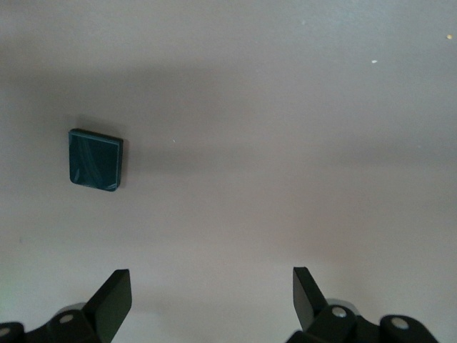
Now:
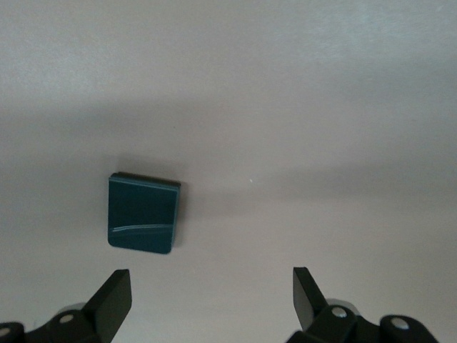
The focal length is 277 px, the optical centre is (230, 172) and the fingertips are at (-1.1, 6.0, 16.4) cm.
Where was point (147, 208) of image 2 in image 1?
[97, 156]
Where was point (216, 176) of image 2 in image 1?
[149, 136]
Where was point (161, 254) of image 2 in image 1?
[109, 191]
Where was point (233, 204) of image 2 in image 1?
[162, 158]
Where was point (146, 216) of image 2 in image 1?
[96, 162]
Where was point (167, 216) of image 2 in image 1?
[112, 164]
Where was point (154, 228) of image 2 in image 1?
[103, 172]
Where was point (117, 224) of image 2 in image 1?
[76, 167]
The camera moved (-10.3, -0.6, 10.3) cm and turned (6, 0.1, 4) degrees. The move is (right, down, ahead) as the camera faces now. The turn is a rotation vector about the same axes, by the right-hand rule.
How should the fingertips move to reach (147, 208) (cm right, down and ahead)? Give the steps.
Match in image 1: (97, 156)
Lens distortion: small
With the camera's turn undone = (97, 156) rotated by (-6, -0.1, -4) degrees = (96, 194)
Parallax in x = 96 - 147 = -51 px
Pixels from centre = 96 - 230 = -134 px
Depth = (focal length * move right - pixels from centre * move ahead) / parallax = (277 * (-10.3) - (-134) * 10.3) / (-51) = (-2853.1 - (-1380.2)) / (-51) = -1472.9 / (-51) = 28.9 cm
Right of the camera = (x - centre x) * depth / focal length = (147 - 230) * 28.9 / 277 = -8.7 cm
Down from the camera = (y - centre y) * depth / focal length = (208 - 172) * 28.9 / 277 = 3.8 cm
Offset = (right, down, depth) - fingertips = (-8.7, 3.8, 28.9) - (-1.1, 6.0, 16.4) = (-7.6, -2.2, 12.5) cm
Between the fingers? no
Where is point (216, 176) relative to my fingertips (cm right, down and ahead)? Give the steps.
Match in image 1: (149, 136)
Lens distortion: small
With the camera's turn undone = (149, 136) rotated by (-6, -0.1, -4) degrees = (148, 171)
Parallax in x = 148 - 216 = -68 px
Pixels from centre = 148 - 230 = -82 px
Depth = (focal length * move right - pixels from centre * move ahead) / parallax = (277 * (-10.3) - (-82) * 10.3) / (-68) = (-2853.1 - (-844.6)) / (-68) = -2008.5 / (-68) = 29.5 cm
Right of the camera = (x - centre x) * depth / focal length = (216 - 230) * 29.5 / 277 = -1.5 cm
Down from the camera = (y - centre y) * depth / focal length = (176 - 172) * 29.5 / 277 = 0.4 cm
Offset = (right, down, depth) - fingertips = (-1.5, 0.4, 29.5) - (-1.1, 6.0, 16.4) = (-0.4, -5.6, 13.1) cm
Between the fingers? no
